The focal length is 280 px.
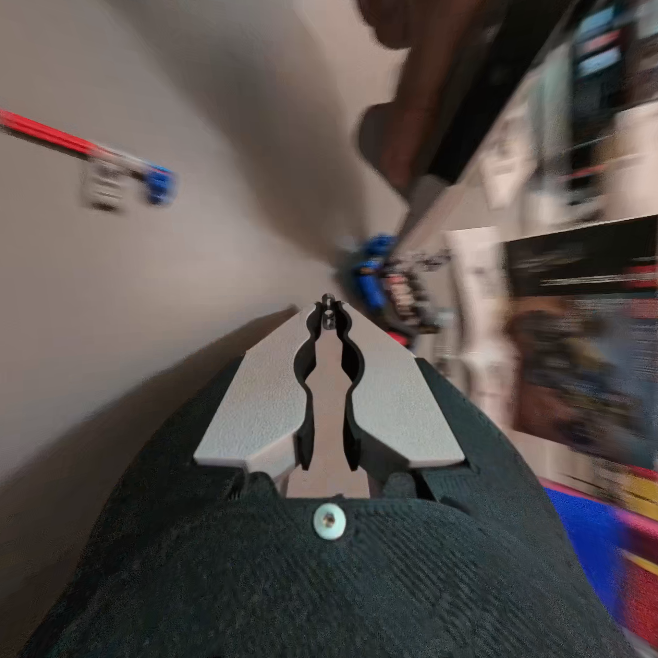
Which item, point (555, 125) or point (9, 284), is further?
point (555, 125)

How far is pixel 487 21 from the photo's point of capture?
8.9cm

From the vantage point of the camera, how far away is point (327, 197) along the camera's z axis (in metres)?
0.179

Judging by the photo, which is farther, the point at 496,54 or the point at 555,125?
the point at 555,125

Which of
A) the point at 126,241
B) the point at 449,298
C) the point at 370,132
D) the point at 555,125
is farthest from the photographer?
the point at 555,125

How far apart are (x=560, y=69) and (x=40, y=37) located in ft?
2.511

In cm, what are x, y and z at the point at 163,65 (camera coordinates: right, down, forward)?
(-7.1, -11.3, 11.8)

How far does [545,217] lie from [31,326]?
0.624m

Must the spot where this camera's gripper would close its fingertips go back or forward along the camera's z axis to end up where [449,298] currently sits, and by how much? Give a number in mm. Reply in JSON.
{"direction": "forward", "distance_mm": 129}

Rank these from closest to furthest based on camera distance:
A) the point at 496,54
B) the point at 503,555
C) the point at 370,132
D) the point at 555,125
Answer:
1. the point at 503,555
2. the point at 496,54
3. the point at 370,132
4. the point at 555,125

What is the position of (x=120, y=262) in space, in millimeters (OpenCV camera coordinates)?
(-85, -27, 113)

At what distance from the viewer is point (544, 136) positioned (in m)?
0.460

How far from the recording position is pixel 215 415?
7.4 centimetres

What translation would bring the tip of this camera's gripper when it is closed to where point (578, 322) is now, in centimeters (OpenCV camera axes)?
(27.4, 0.7, 15.0)

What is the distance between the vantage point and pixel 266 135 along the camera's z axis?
0.150 meters

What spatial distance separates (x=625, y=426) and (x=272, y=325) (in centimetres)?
39.1

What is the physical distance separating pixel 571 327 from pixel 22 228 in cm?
43.4

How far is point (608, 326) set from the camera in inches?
11.24

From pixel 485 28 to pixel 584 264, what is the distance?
11.64 inches

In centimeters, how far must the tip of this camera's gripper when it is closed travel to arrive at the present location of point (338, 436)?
9.8

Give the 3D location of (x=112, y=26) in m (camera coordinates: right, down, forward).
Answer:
(-0.084, -0.117, 0.107)

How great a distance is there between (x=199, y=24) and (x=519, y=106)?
447mm

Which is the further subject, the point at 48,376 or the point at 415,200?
the point at 415,200

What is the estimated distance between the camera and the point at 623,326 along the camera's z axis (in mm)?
277

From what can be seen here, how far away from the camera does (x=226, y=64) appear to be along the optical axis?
135 millimetres

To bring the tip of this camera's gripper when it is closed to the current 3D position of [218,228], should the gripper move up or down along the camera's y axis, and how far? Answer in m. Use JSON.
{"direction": "up", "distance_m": 0.036}

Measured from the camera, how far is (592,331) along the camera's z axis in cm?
29.6
